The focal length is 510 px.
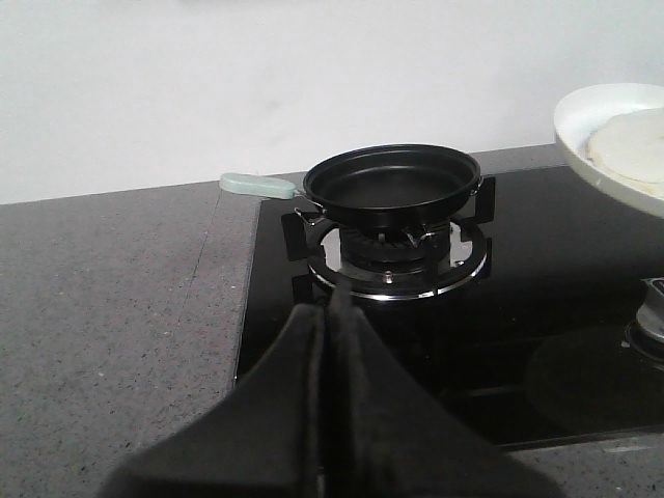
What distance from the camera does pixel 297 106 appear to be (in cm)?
72.1

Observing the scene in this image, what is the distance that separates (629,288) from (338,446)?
424 millimetres

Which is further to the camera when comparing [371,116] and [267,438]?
[371,116]

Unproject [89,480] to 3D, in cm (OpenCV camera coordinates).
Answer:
(-15.0, 15.7, 31.7)

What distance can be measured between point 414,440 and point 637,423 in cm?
31.7

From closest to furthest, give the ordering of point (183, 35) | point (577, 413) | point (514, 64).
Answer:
1. point (577, 413)
2. point (183, 35)
3. point (514, 64)

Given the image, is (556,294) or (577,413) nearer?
(577,413)

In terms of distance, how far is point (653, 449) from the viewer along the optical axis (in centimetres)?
29.8

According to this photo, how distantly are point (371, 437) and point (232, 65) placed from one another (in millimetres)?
681

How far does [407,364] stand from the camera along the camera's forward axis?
38.9 centimetres

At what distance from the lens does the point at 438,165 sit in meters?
0.525

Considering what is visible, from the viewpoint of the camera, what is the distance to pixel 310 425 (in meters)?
0.077

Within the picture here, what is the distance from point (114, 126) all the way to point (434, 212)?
1.648ft

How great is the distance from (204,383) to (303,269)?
16.1 cm

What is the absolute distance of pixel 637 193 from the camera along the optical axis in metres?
0.300

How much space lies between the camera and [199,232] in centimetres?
61.3

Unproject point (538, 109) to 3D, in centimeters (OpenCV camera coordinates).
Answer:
(30.1, -17.1, 74.9)

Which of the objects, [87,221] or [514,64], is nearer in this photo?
[87,221]

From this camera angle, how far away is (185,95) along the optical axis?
27.59 inches

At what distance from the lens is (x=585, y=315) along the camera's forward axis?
1.327 ft

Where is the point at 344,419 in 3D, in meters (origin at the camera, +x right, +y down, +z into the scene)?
(0.002, 0.031, 0.083)

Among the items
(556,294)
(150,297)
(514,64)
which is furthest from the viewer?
(514,64)

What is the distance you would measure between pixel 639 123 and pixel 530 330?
0.176 m
